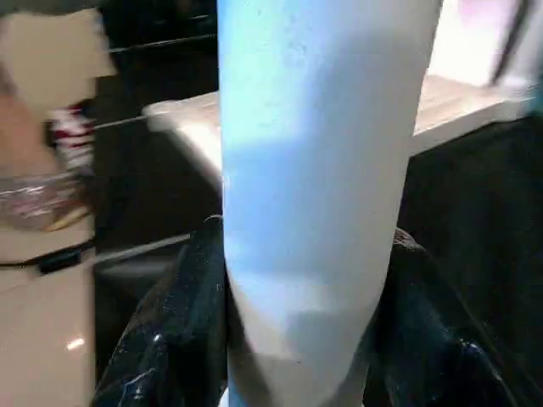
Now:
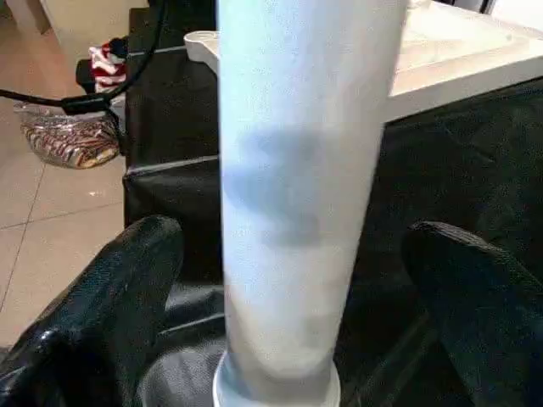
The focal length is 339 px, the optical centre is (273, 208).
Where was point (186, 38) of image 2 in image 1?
[146, 112]
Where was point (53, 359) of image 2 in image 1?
on the gripper
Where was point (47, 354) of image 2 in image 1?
on the gripper
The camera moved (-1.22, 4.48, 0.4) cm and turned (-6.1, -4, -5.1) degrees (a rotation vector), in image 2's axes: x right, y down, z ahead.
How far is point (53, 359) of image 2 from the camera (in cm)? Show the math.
Match in image 1: it moves with the camera, so can't triangulate
Depth: about 5.2 cm
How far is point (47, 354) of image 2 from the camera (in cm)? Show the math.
Match in image 1: it moves with the camera, so can't triangulate
Depth: about 5.2 cm
